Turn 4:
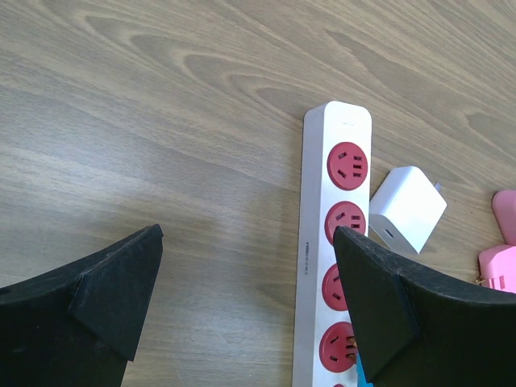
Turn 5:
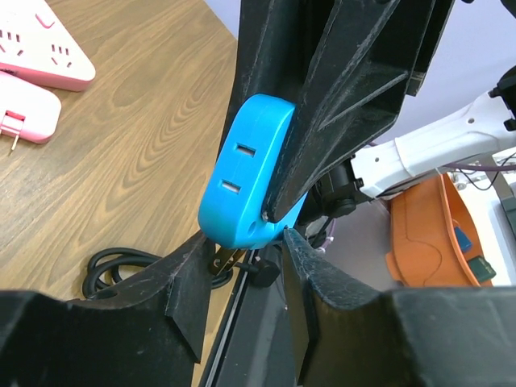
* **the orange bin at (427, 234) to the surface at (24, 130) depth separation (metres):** 0.460
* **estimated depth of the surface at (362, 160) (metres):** 0.452
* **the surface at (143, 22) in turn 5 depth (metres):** 0.474
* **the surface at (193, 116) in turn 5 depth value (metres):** 0.481
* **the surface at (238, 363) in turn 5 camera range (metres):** 0.377
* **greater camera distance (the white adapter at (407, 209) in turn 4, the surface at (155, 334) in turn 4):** white adapter at (407, 209) in turn 4
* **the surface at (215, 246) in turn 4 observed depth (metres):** 0.225
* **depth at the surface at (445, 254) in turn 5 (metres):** 0.696
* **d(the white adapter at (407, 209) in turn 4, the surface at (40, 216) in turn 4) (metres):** 0.261
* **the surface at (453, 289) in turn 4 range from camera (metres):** 0.074
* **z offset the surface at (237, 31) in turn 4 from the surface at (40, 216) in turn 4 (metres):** 0.051
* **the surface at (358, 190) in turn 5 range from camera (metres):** 0.450
